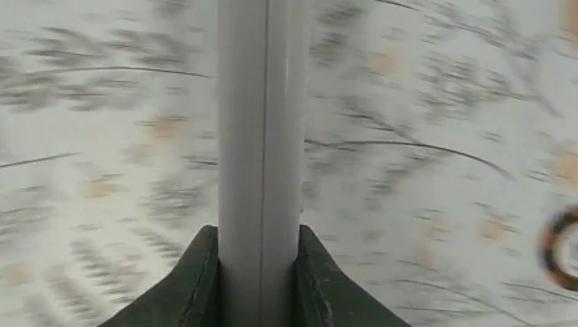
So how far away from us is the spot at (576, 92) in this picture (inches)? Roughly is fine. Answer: 10 inches
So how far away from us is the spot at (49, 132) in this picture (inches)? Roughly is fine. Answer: 10 inches
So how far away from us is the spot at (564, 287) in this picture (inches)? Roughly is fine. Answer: 10 inches
